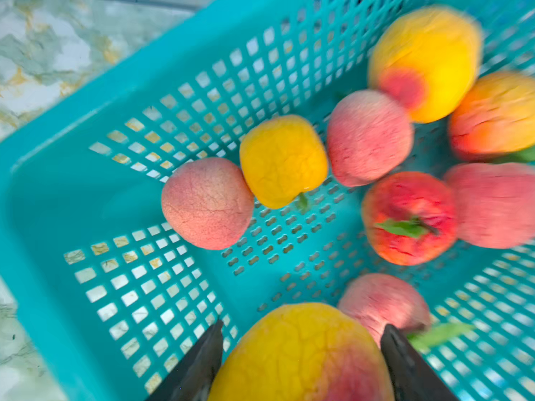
### I want to know how far the teal basket at pixel <121, 293> is from the pink-red peach at pixel <380, 299>. Reply in plain English.
It's about 15.3 cm.

### Could you tell me the width of the large pink peach at pixel <206, 199>? Reply in plain English.
Around 5.4 cm across.

### Determine the distance from the red peach at pixel <501, 193> to the large pink peach at pixel <206, 199>. Reply in plain English.
Straight line: 19.4 cm.

